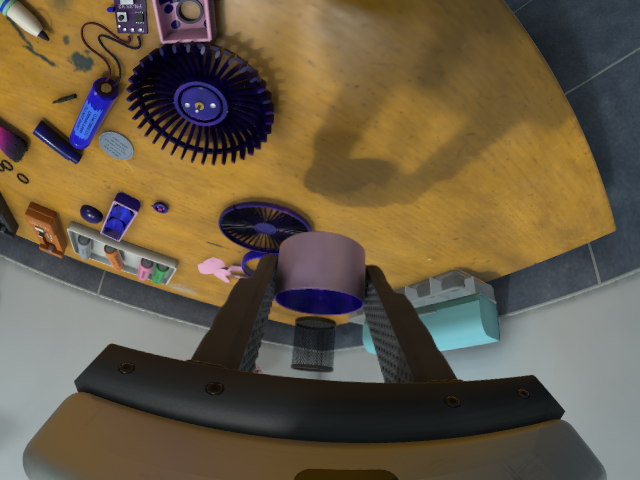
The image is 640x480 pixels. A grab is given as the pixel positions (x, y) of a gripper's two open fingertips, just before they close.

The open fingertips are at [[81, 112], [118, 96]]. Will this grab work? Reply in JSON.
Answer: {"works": false, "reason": "too_narrow"}

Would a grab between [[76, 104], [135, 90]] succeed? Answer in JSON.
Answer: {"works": false, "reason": "slips"}

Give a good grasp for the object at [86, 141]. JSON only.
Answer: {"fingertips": [[76, 89], [121, 120]]}

